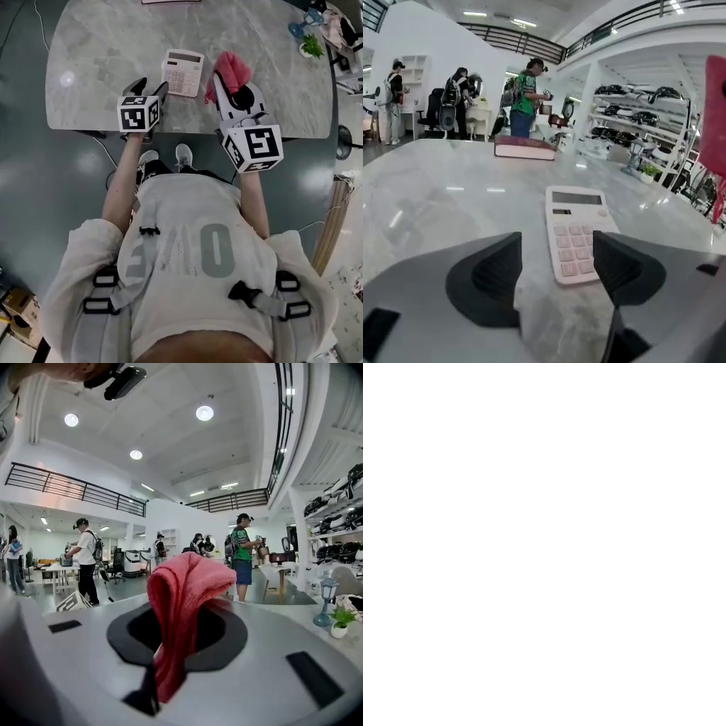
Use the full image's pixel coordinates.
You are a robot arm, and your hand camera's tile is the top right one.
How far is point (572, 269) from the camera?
129 millimetres

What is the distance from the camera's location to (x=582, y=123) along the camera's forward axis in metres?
2.512

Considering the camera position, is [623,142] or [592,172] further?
[623,142]

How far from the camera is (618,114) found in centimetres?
165.9

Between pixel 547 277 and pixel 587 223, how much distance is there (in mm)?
97

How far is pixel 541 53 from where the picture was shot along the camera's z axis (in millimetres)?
3208

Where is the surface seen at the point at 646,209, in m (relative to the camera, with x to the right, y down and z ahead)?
(0.281, 0.084, 0.291)

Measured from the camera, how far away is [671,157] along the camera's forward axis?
3.359 feet

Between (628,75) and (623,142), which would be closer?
(623,142)

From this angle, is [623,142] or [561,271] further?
[623,142]

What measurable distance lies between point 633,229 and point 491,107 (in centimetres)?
335.9

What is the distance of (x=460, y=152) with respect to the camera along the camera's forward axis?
1.222 feet

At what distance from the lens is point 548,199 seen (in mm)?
206

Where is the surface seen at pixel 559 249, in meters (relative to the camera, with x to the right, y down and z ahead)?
(0.016, 0.085, 0.147)

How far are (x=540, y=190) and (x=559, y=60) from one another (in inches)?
215.54

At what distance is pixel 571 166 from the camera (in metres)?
0.472

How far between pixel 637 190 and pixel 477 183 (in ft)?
1.674
